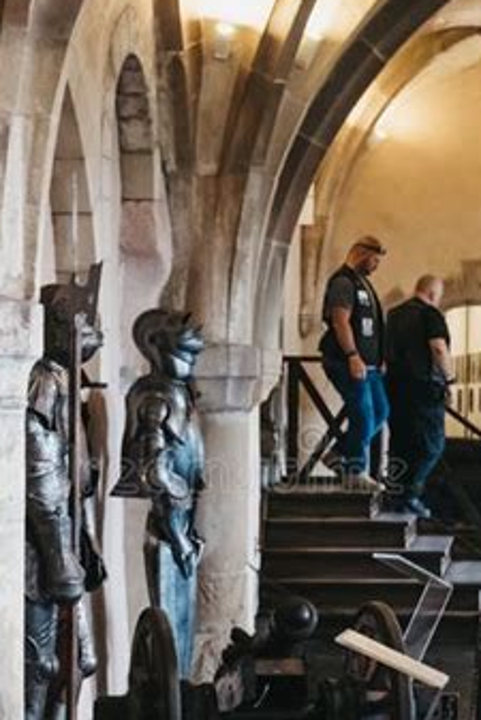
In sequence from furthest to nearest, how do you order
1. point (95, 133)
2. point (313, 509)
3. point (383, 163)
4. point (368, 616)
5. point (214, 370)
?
point (383, 163)
point (313, 509)
point (214, 370)
point (95, 133)
point (368, 616)

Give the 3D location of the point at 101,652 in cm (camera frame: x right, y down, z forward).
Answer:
(-60, 127, 929)

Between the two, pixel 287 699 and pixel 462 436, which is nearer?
pixel 287 699

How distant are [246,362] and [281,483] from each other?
12.7 ft

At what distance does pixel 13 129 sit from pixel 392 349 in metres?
8.09

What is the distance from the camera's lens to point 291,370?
52.6ft

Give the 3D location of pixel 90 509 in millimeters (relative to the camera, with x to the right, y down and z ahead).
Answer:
(-498, 498, 7127)

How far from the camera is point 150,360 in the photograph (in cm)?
817

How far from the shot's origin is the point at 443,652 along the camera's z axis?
41.1ft

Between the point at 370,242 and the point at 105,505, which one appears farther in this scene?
the point at 370,242

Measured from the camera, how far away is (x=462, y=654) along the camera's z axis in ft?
40.8

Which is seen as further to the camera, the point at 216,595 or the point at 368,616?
the point at 216,595

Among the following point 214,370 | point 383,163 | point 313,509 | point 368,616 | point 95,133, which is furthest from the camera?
point 383,163

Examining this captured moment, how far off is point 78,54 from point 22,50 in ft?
7.49

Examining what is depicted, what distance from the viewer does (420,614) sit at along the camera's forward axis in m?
7.28

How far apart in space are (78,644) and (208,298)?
3.94m

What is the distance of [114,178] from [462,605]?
4.57 meters

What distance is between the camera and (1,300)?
6051 mm

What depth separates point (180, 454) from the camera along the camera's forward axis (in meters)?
8.14

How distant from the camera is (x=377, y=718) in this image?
7091 millimetres

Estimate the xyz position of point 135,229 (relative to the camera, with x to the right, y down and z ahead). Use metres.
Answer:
(-0.48, -0.60, 9.95)

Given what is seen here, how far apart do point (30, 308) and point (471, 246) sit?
42.5 feet

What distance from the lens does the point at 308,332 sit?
18.2m
